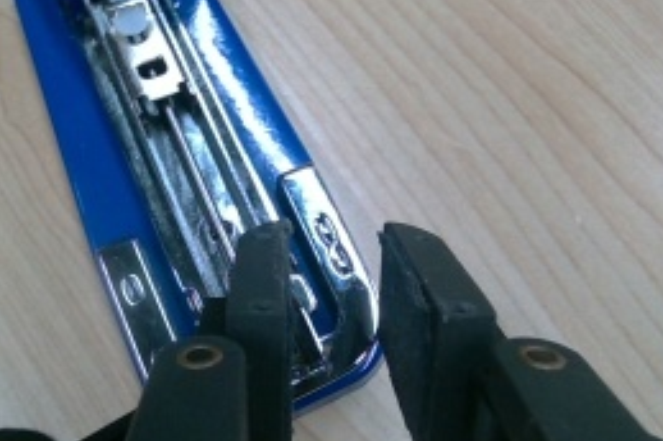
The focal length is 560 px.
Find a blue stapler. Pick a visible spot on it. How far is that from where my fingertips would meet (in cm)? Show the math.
Where the fingertips would meet: pixel (336, 286), depth ≈ 11.2 cm
Blue stapler: pixel (190, 170), depth ≈ 12.7 cm
Forward = object depth - fingertip depth = 12.7 - 11.2 = 1.5 cm
Right of the fingertips ≈ -3.2 cm
Down from the fingertips ≈ -2.5 cm
Distance = √(forward² + right² + down²) = √(1.5² + (-3.2)² + (-2.5)²) = 4.3 cm
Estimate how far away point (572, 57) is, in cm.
15.9
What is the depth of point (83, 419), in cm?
12.6
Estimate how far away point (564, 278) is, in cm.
14.2
